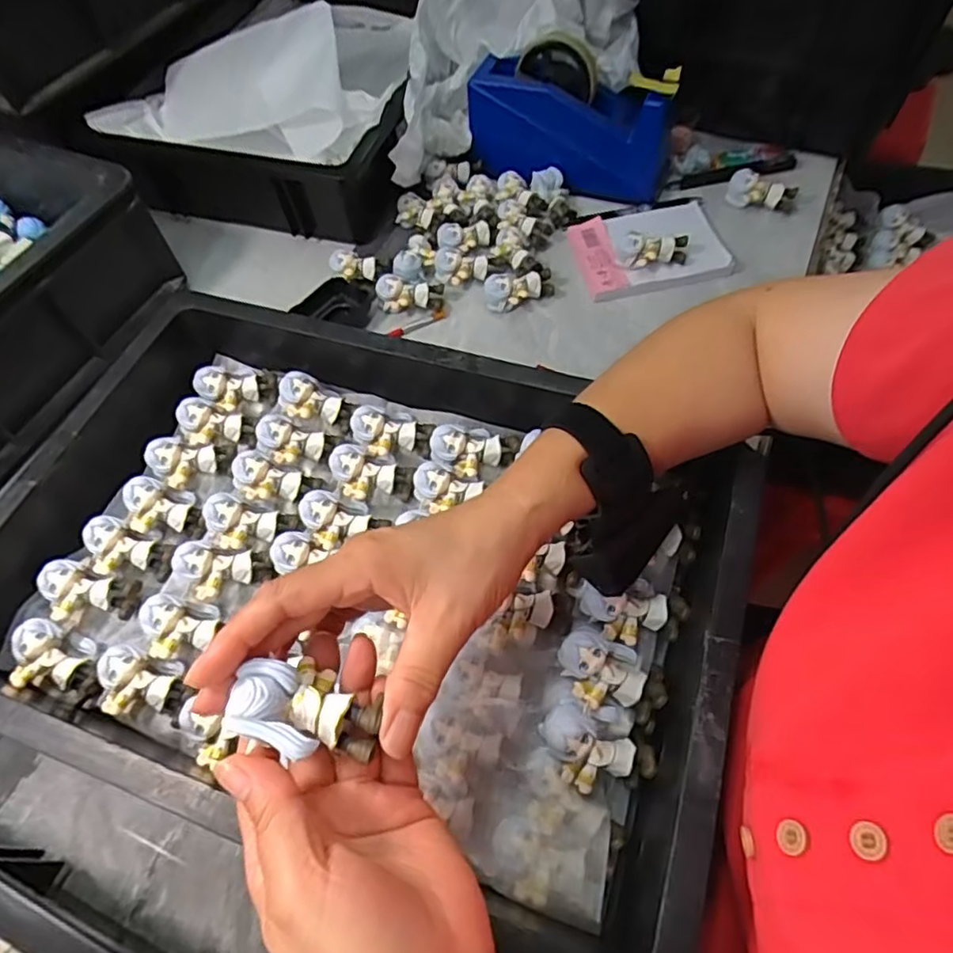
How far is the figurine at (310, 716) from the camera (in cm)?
24.0
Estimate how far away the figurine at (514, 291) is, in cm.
56.2
